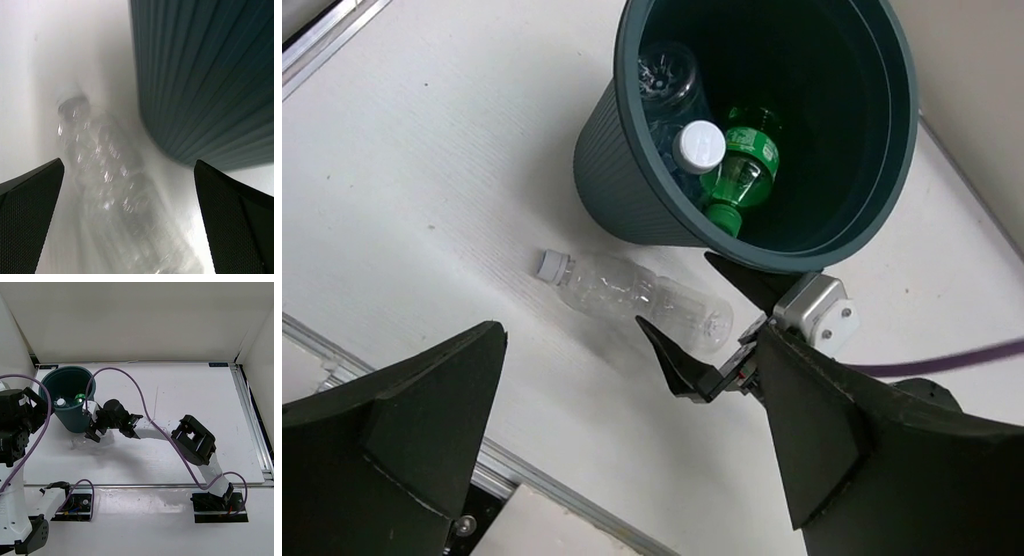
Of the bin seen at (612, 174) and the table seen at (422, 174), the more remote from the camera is the table.
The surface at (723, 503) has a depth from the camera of 55.5 cm.
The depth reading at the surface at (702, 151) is 28.4 cm.
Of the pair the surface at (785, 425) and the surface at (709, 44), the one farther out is the surface at (709, 44).
